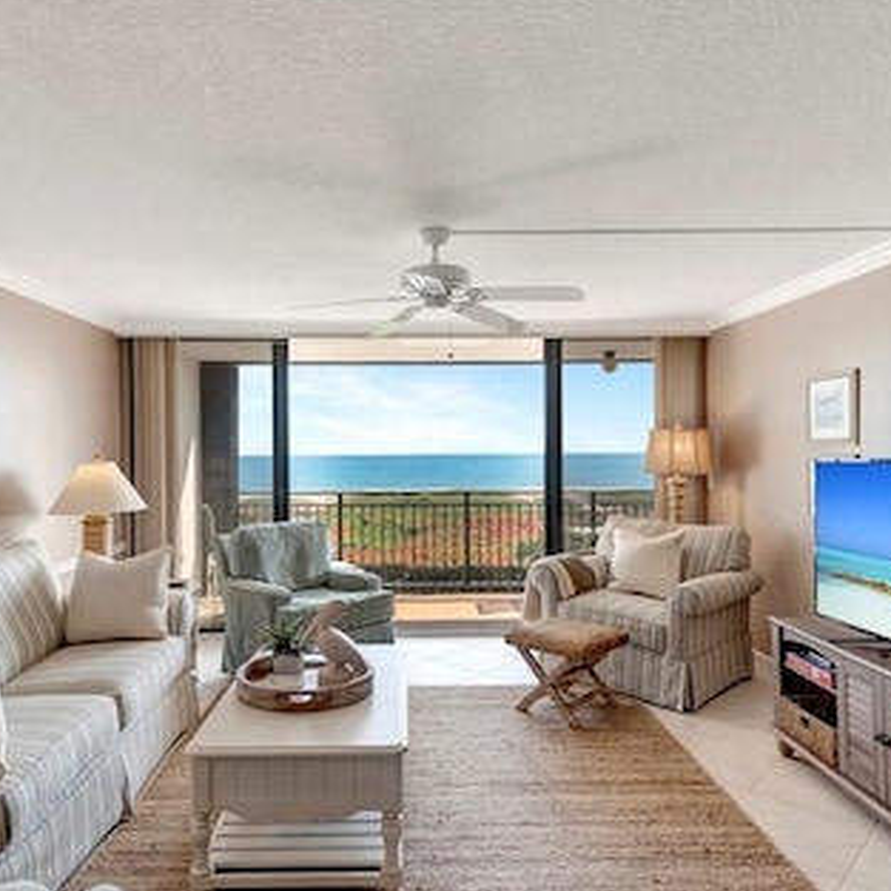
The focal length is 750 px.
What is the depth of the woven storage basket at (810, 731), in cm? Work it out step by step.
Opposite edges: (775, 706), (838, 748)
True size ~ 32.0 cm
Size in the image = sqrt((838 - 775)**2 + (748 - 706)**2) = 76 px
Distance = focal length * true size / size in the image = 750 * 32.0 / 76 = 315.8 cm
